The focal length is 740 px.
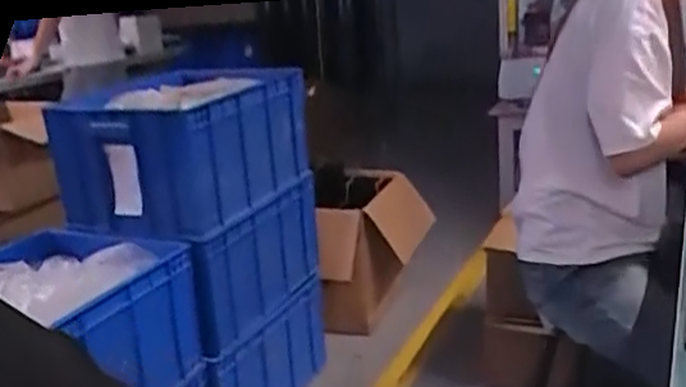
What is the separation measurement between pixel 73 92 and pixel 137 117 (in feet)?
4.234

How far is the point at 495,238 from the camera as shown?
1750 millimetres

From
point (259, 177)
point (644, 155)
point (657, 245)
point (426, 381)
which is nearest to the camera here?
point (644, 155)

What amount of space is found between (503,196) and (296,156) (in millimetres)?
1161

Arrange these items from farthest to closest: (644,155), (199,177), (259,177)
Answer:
(259,177)
(199,177)
(644,155)

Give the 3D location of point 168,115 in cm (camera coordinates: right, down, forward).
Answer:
(-32.1, -14.2, 134.9)

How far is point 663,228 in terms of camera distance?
1240 mm

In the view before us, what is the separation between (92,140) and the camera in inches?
56.67

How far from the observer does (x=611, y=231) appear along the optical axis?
121.9 centimetres

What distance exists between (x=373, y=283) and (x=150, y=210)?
32.00 inches

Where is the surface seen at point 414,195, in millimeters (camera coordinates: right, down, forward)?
(199, 5, 2060)

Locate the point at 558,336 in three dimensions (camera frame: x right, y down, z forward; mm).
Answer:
(500, 331, 1704)

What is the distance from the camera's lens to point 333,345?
225.2 centimetres

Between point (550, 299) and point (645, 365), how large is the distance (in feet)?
0.911

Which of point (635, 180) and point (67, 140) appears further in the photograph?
point (67, 140)

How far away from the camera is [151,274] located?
4.705ft

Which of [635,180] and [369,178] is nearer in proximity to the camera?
[635,180]

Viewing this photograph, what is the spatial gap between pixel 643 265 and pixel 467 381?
3.046ft

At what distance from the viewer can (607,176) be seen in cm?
124.0

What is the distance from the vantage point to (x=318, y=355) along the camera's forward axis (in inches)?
74.41

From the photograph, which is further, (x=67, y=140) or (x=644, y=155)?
(x=67, y=140)

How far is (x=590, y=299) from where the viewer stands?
1181 millimetres

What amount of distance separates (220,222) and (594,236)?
71.9cm
